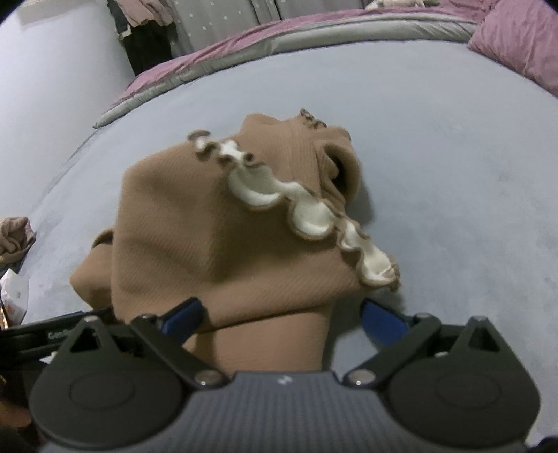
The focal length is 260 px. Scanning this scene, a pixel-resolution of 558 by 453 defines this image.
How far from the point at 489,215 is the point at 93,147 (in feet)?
3.738

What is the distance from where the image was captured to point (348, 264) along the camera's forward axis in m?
0.119

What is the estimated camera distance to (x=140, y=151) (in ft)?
1.538

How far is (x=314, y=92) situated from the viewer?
1.297ft

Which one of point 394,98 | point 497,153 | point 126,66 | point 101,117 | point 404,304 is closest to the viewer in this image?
point 404,304

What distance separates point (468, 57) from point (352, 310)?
2.414 feet

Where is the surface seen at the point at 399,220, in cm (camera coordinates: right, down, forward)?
(9.0, -1.3, 18.7)

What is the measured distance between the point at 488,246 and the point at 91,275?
32.5 cm

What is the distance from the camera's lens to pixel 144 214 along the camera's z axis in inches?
5.25

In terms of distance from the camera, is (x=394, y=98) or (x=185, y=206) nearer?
(x=185, y=206)

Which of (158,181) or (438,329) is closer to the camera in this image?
(438,329)

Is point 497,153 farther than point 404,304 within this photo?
Yes

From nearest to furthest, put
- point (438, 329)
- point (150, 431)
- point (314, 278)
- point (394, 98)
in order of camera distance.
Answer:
point (150, 431) → point (438, 329) → point (314, 278) → point (394, 98)

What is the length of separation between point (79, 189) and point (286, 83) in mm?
562

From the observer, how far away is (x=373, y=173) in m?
0.227

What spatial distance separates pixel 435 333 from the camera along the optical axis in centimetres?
7.4

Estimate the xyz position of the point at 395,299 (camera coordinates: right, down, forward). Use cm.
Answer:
(7.1, 3.9, 15.0)

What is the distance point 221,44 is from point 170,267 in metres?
1.027

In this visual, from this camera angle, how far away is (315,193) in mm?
124

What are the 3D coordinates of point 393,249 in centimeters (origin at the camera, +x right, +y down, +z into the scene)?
(7.8, 0.8, 17.3)

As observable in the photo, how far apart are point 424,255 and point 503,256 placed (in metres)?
0.067

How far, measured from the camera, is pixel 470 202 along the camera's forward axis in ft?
0.573

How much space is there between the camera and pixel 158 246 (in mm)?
133
